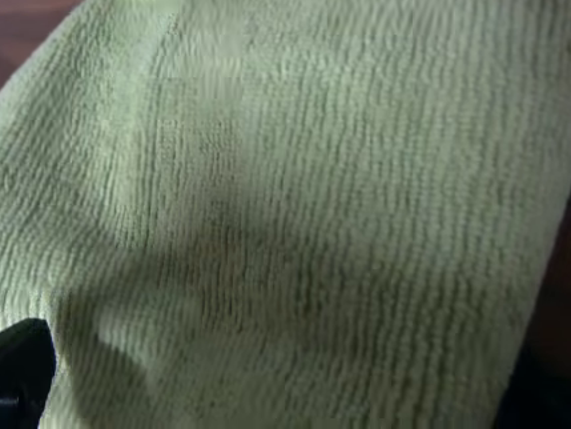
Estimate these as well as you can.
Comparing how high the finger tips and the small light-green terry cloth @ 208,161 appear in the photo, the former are lower.
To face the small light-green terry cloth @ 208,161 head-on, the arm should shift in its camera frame up.
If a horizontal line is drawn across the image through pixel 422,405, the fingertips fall above it.
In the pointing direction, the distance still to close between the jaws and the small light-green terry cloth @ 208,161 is 3 cm.
